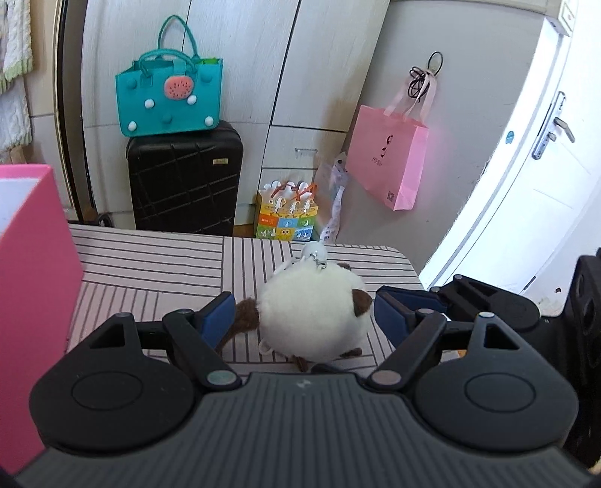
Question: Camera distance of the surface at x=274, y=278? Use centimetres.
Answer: 19.0 centimetres.

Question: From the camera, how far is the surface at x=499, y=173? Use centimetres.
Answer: 57.1 centimetres.

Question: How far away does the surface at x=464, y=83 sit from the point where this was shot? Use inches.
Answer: 22.9 inches, roughly.

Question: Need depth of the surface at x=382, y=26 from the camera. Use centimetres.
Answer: 86.3 centimetres, roughly.

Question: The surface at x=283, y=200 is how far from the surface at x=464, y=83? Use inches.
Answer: It comes to 31.3 inches.

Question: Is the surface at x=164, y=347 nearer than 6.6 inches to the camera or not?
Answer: yep

